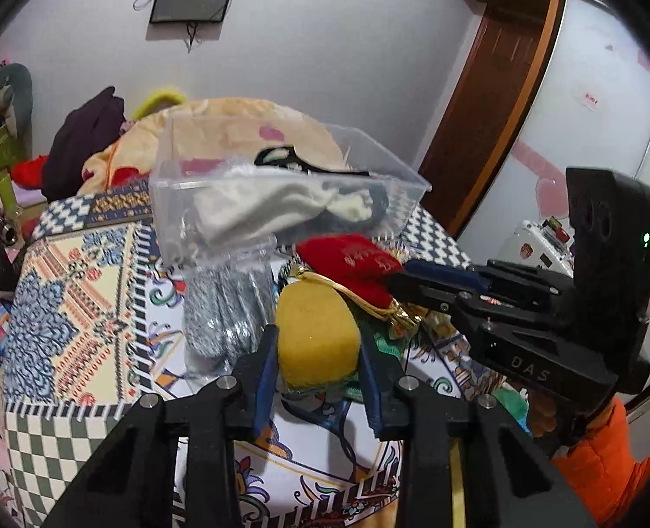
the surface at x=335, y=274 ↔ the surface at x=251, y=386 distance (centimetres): 9.0
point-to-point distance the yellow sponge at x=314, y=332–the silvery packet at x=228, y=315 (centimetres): 6.5
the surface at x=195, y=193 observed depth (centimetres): 15.5
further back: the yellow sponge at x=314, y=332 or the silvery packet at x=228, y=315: silvery packet
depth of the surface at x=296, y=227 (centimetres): 22.6
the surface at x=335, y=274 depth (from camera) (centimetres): 15.4
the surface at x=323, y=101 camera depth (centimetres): 153.1
